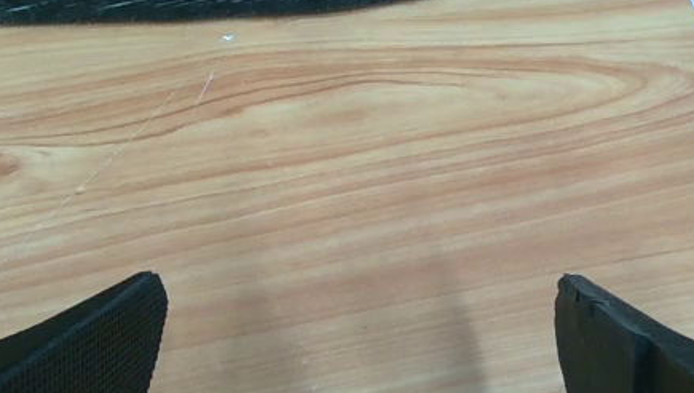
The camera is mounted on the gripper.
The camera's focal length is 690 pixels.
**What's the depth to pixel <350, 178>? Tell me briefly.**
Relative to the camera, pixel <350, 178> sits at a depth of 8.7in.

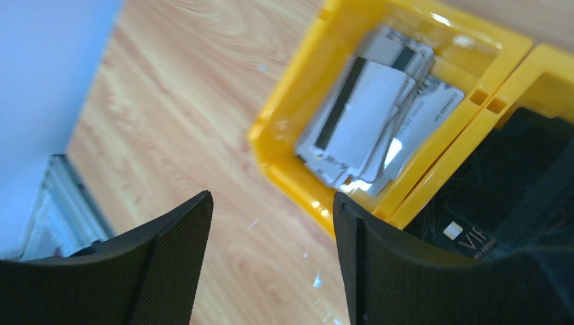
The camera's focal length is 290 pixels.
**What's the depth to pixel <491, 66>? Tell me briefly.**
Relative to the camera, pixel <491, 66> sits at a depth of 6.0in.

